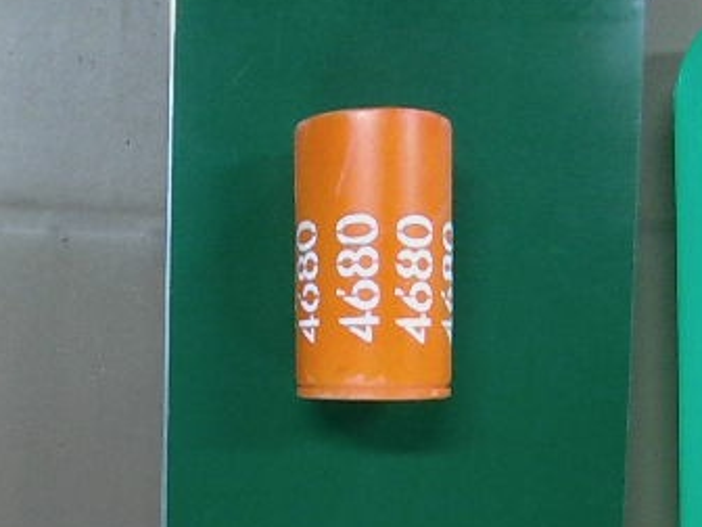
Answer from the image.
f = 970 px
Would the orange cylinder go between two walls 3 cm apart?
Nope
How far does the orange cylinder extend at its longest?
8.0 cm
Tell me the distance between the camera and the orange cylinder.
26.7 cm
